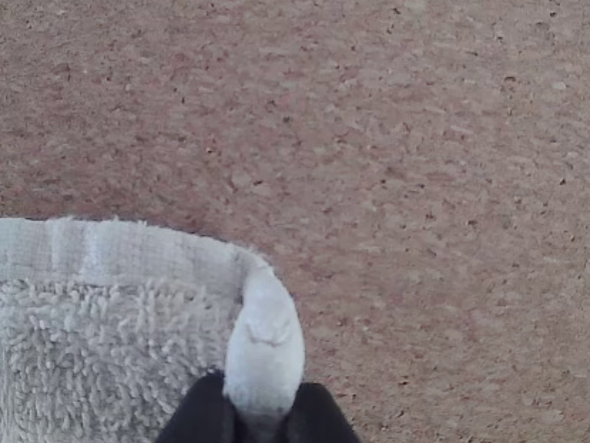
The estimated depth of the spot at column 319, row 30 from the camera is 109 mm.
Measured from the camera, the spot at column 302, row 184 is 108 mm away.
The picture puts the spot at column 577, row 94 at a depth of 104 mm.
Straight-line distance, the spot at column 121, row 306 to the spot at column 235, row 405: 26 mm.
